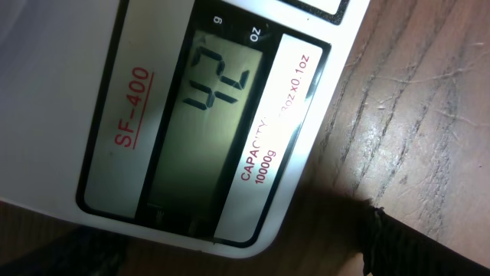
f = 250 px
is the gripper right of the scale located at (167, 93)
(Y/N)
Y

